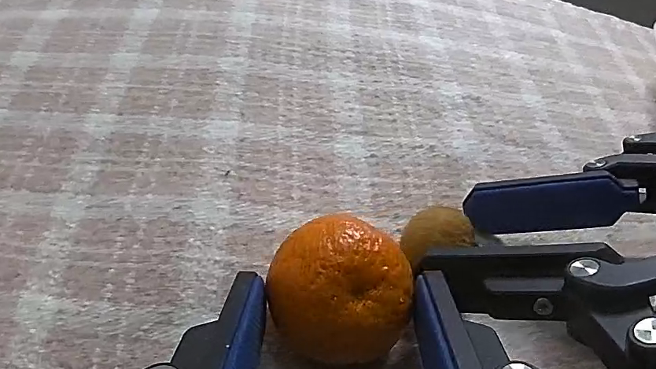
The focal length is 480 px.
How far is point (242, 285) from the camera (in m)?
0.113
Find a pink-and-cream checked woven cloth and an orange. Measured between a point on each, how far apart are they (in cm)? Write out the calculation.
Pink-and-cream checked woven cloth: pixel (129, 142), depth ≈ 15.9 cm
Orange: pixel (339, 289), depth ≈ 11.1 cm
Gap across the image ≈ 8.3 cm
Depth gap = 15.9 − 11.1 = 4.8 cm
Total distance = √(gap across the image² + depth gap²) = √(8.3² + 4.8²) = 9.6 cm
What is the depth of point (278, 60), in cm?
20.4
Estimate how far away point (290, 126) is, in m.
0.180
